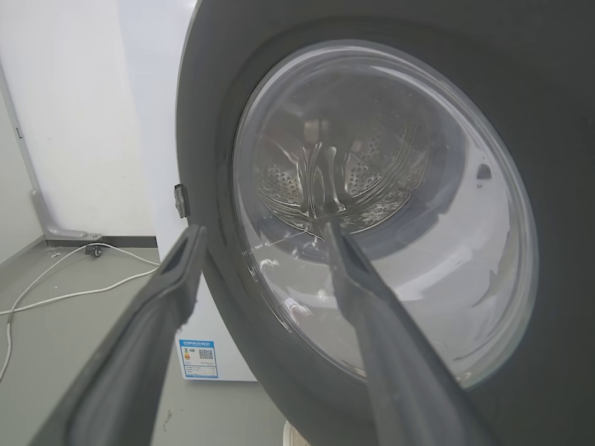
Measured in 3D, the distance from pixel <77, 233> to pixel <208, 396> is 85.1 centimeters.
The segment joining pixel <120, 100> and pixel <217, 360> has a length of 82.9 centimeters.
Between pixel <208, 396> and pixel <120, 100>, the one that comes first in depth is pixel <208, 396>.
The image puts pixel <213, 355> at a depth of 59.7 centimeters.
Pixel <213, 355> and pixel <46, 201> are 94.7 centimeters apart.
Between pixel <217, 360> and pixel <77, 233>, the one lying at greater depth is pixel <77, 233>.
